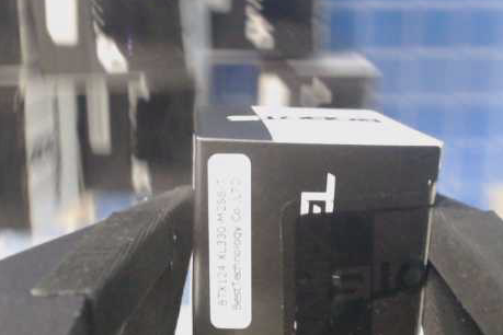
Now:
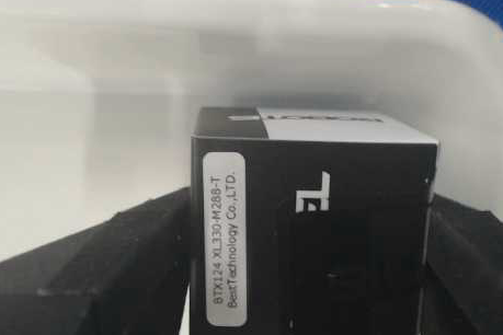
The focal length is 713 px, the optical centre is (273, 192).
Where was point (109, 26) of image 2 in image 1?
hidden
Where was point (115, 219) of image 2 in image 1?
on the gripper
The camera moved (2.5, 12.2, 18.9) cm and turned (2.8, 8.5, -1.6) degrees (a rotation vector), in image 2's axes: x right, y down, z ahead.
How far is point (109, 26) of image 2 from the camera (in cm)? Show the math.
Same point in image 1: hidden, so can't triangulate
Depth by eye: about 15.5 cm
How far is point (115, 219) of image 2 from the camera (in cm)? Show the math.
Same point in image 1: it moves with the camera, so can't triangulate
Depth by eye: about 12.8 cm
